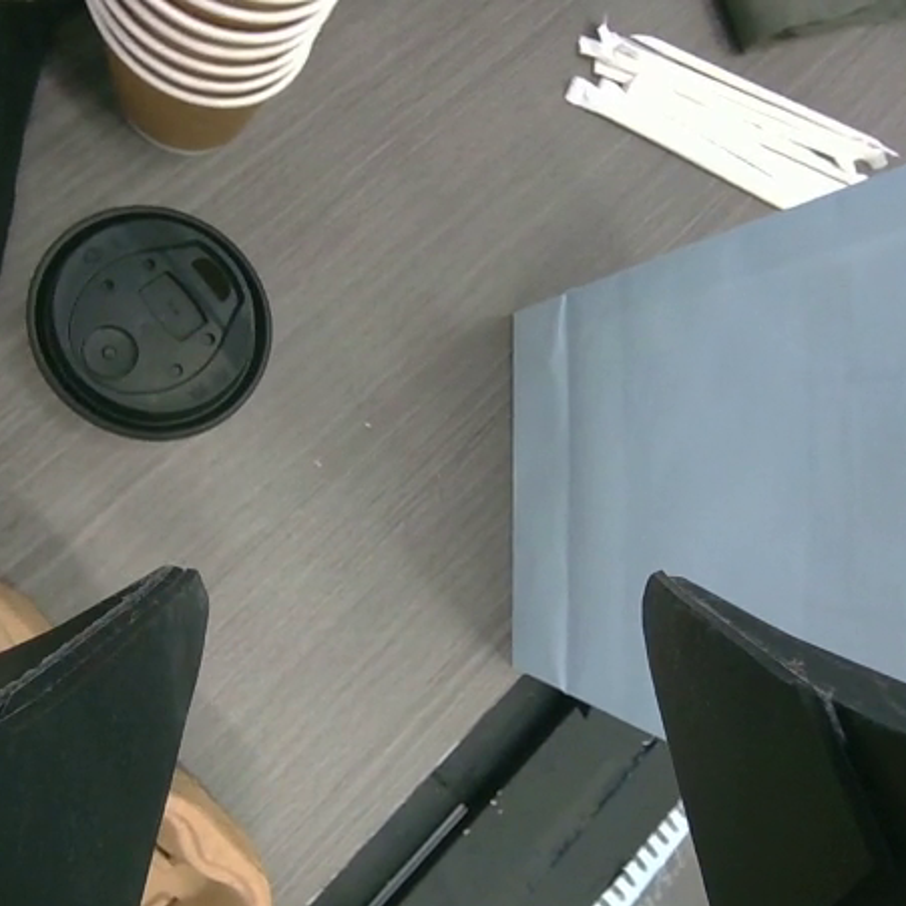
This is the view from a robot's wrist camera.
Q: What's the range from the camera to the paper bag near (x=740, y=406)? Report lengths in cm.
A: From the lens, the paper bag near (x=740, y=406) is about 30.0 cm away.
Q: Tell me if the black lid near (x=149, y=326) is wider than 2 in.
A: yep
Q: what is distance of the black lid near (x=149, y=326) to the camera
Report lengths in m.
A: The distance between the lens and the black lid near (x=149, y=326) is 0.288 m.
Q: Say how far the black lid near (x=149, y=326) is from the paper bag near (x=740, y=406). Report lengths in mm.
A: The estimated distance from the paper bag near (x=740, y=406) to the black lid near (x=149, y=326) is 223 mm.
